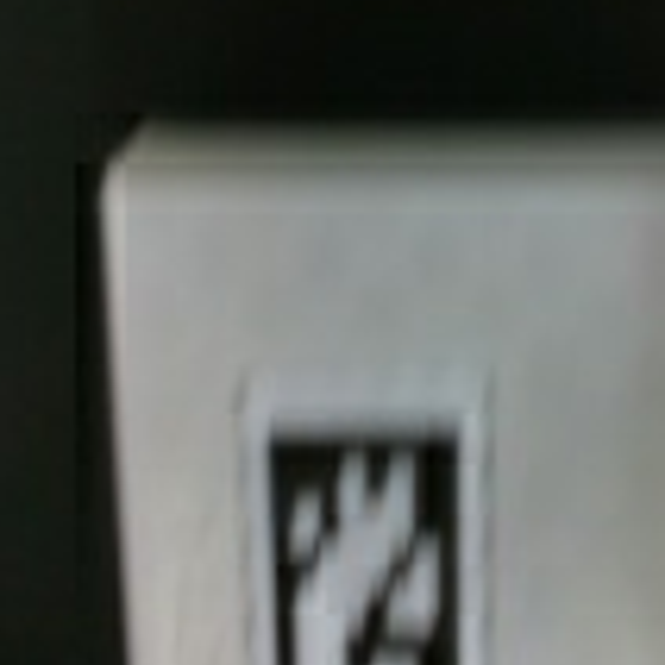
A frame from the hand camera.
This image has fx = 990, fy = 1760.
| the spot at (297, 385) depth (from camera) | 10.3 cm |
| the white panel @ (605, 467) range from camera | 10.0 cm |
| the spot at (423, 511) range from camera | 10.4 cm |
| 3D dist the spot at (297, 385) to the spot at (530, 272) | 2.5 cm |
